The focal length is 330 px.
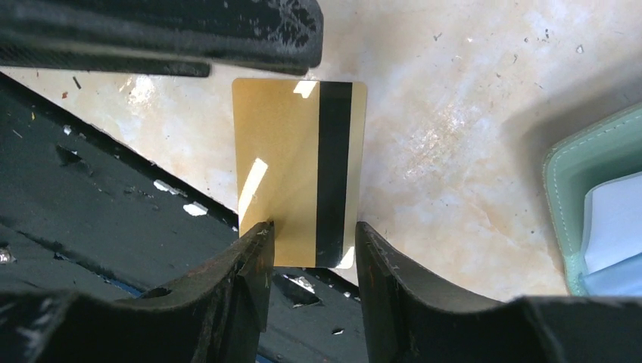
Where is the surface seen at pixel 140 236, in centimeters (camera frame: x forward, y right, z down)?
(15.5, -8.6, 2.5)

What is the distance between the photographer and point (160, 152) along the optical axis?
142 millimetres

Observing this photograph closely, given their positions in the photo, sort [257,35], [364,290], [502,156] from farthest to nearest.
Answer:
1. [502,156]
2. [364,290]
3. [257,35]

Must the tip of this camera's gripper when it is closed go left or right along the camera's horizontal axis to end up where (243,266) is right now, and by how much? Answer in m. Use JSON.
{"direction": "left", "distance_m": 0.018}

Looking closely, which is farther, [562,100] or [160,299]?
[562,100]

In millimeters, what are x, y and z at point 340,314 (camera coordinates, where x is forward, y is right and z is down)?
(166, 10, 66)

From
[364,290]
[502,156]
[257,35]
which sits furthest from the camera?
[502,156]

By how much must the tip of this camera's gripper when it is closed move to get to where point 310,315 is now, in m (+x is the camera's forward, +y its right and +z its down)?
(0.018, -0.002, 0.047)

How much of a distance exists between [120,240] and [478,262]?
0.171 m

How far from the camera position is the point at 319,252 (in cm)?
15.3

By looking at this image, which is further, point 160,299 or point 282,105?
point 282,105

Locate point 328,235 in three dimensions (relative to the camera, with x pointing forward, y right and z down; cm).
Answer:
(15.0, 0.3, 2.4)

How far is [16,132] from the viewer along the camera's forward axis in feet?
0.462

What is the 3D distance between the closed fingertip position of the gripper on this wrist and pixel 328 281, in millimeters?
31

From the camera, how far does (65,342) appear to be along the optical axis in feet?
0.103

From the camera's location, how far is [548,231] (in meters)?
0.146

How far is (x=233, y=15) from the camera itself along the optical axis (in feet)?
0.186

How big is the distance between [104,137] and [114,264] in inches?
2.50

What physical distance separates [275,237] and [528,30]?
0.130 m

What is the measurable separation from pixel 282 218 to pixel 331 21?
0.083 meters

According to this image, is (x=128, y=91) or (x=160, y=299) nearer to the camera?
(x=160, y=299)

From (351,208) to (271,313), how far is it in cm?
7.2

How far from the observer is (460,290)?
0.076 metres

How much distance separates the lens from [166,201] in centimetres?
14.9

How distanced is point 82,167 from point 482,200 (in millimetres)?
178

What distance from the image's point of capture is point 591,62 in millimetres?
120

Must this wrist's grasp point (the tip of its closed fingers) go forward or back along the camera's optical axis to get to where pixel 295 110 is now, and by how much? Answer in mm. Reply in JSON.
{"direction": "back", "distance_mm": 18}
